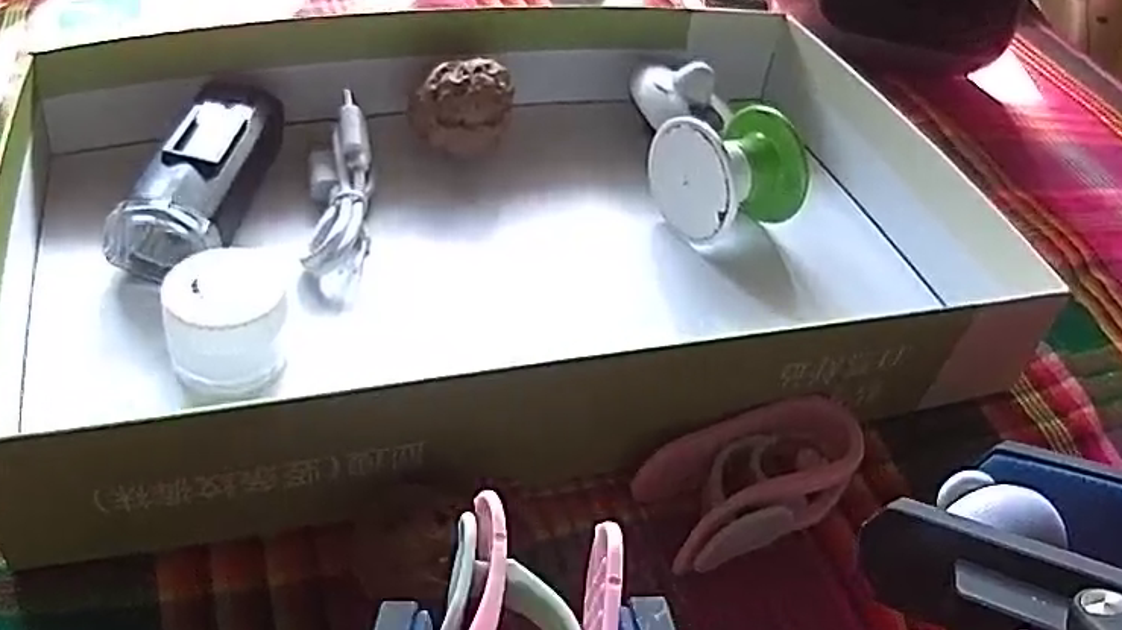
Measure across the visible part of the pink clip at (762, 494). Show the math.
True span ≈ 2.5 cm
Endpoints: (729, 419), (781, 537)
Span in pixels = √((781 − 729)² + (537 − 419)²) = 129 px
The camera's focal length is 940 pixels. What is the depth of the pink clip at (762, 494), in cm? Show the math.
Depth = focal length × true span ÷ span in pixels = 940 × 2.5 ÷ 129 = 18.2 cm
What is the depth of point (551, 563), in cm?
17.4
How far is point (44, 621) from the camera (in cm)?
15.0
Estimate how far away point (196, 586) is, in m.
0.16
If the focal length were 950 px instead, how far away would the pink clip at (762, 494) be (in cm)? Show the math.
Depth = focal length × true span ÷ span in pixels = 950 × 2.5 ÷ 129 = 18.4 cm
